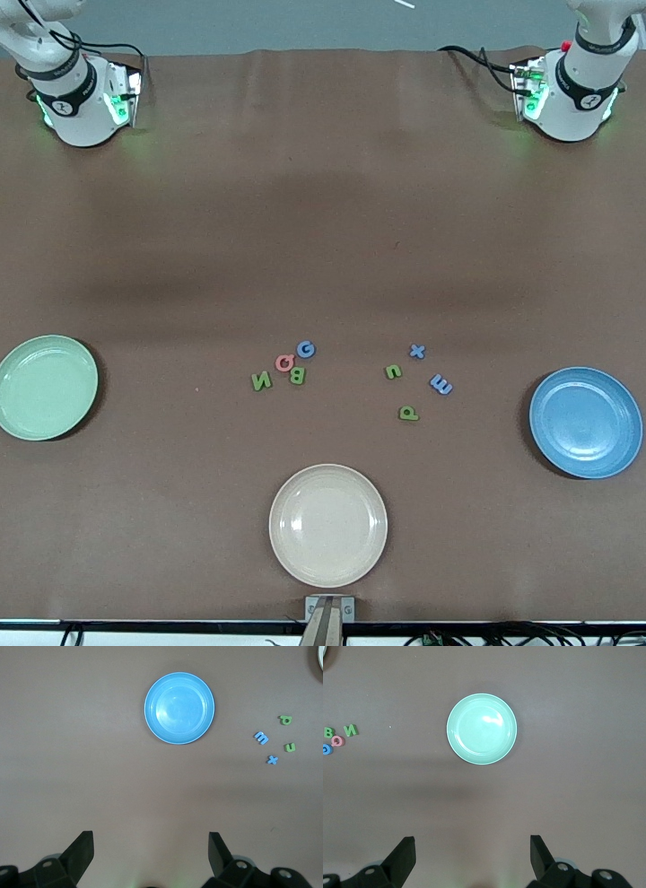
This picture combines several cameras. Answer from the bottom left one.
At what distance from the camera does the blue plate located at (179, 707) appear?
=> 57.4 centimeters
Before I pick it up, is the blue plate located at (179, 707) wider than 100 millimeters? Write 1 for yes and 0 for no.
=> 1
